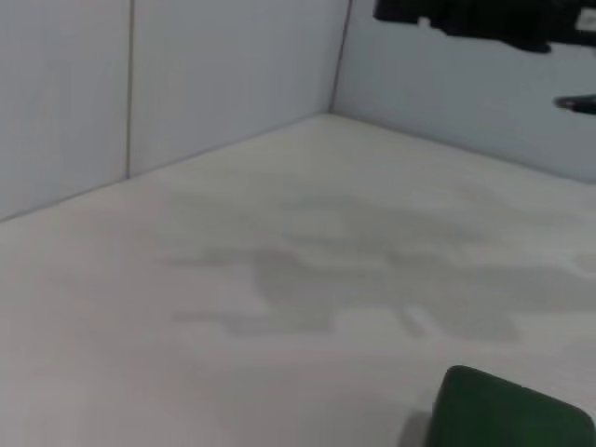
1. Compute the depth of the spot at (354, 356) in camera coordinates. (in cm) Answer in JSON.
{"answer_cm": 30.6}
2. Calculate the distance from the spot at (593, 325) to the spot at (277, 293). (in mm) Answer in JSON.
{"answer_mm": 212}
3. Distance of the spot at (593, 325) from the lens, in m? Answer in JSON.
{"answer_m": 0.379}
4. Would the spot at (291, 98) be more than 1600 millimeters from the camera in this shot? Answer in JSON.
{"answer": false}
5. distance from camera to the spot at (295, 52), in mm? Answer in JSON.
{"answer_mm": 654}
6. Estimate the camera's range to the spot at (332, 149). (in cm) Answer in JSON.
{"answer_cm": 63.9}
